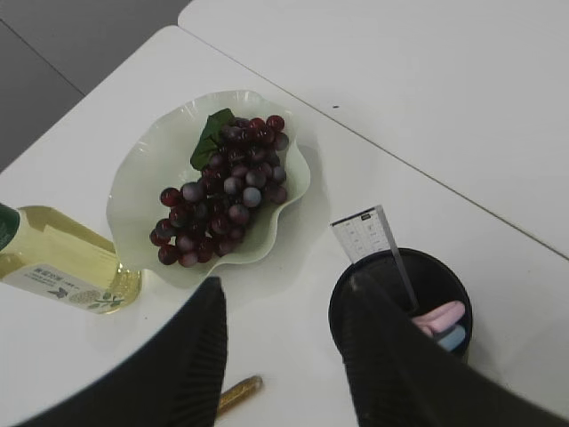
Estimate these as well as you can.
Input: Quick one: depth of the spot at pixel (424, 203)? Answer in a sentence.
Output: It's roughly 39.9 centimeters from the lens.
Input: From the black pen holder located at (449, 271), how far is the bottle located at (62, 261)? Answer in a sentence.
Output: That's roughly 30.9 centimeters.
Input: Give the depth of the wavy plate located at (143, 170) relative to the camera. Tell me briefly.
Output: About 48.5 centimeters from the camera.
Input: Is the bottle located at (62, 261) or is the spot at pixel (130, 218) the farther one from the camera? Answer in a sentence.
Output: I think the spot at pixel (130, 218).
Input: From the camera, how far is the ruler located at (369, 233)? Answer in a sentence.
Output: I'd estimate 25.7 centimeters.
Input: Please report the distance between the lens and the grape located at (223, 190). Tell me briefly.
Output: Approximately 41.2 centimeters.
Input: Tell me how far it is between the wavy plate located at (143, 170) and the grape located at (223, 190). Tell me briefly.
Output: About 12.6 centimeters, straight-line.
